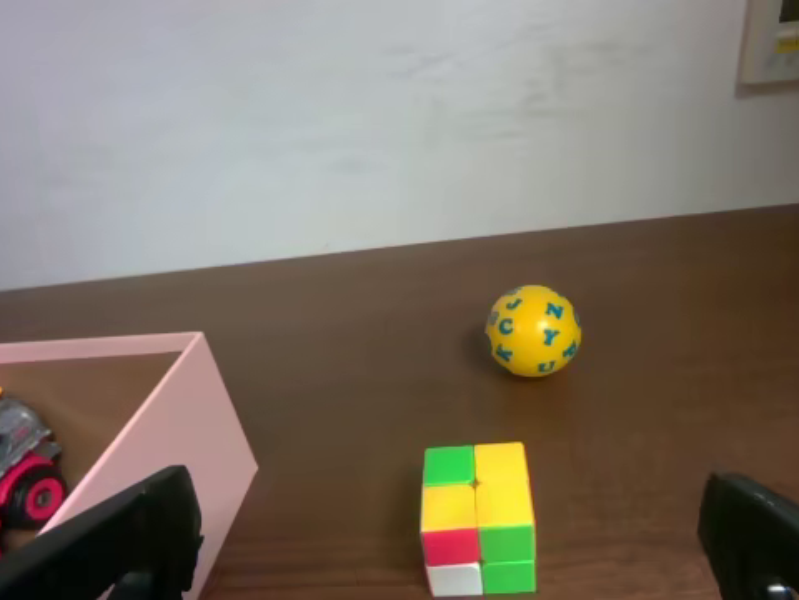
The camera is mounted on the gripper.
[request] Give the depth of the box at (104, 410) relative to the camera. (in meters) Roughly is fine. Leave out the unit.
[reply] 0.30
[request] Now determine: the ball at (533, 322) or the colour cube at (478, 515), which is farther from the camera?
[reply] ball
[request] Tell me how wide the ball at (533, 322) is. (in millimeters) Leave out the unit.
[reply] 63
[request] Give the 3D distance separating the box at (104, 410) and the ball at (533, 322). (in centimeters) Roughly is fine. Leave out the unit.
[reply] 26
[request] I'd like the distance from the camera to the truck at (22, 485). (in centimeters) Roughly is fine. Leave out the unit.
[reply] 28
